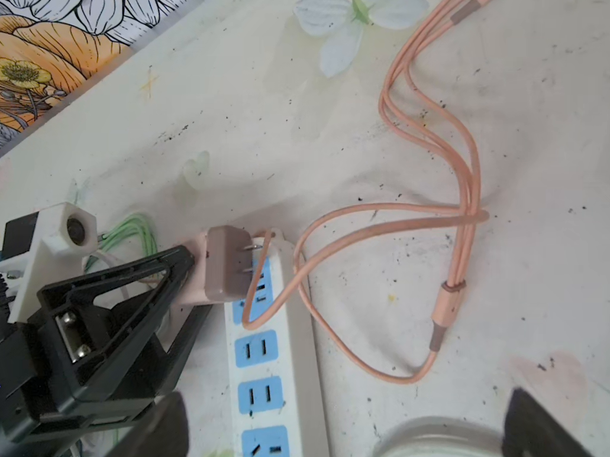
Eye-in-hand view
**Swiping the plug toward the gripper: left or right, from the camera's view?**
right

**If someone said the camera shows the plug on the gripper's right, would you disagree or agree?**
disagree

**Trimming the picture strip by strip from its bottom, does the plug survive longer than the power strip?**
yes

